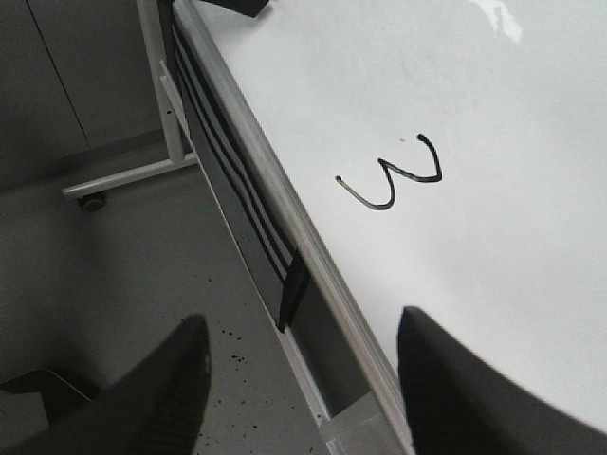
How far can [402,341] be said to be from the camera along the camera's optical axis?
0.365 ft

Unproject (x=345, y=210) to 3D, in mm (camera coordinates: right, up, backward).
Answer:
(25, 4, -303)

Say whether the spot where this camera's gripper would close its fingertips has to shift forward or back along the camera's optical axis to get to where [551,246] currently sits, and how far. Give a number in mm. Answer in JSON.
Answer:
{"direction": "forward", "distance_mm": 100}

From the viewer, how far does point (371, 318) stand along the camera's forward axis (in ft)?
0.95

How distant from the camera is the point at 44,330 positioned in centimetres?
104.5

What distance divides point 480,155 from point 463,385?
0.18 meters

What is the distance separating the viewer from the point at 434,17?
26.1 cm

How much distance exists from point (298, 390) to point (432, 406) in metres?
1.02

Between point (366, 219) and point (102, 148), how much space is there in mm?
1076

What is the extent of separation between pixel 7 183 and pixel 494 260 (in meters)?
1.25

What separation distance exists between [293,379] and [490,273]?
35.30 inches

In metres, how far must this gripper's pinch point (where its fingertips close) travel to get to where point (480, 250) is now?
0.15

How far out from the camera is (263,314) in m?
1.12

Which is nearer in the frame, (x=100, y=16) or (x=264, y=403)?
(x=100, y=16)

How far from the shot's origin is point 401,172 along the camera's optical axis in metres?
0.28

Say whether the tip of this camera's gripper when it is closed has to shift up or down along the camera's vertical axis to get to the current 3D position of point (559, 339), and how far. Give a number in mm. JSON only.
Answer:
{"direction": "down", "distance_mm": 24}

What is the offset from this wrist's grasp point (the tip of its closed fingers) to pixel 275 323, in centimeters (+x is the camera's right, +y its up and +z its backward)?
(-4.8, -12.4, -56.3)

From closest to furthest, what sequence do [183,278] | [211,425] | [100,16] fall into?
[100,16], [211,425], [183,278]

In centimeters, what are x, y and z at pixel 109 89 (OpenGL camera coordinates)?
(-44.1, 28.5, -104.3)

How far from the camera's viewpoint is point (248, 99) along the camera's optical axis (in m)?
0.37

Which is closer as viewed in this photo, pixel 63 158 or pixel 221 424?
pixel 221 424

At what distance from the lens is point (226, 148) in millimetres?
568

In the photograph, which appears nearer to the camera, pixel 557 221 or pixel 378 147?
pixel 557 221

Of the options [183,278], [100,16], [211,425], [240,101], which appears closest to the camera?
[240,101]

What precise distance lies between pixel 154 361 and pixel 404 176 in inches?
8.30

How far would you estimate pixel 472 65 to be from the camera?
0.803ft

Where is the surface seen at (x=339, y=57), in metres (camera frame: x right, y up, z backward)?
(0.021, 0.106, -0.308)
